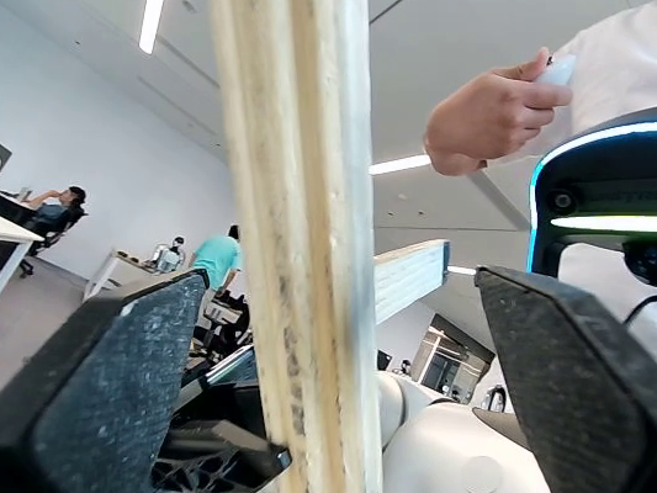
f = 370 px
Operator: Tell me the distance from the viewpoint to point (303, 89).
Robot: Roughly 3.2 inches
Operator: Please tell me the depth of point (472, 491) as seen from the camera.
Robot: Roughly 7.3 inches
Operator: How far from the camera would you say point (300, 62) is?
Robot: Roughly 3.2 inches
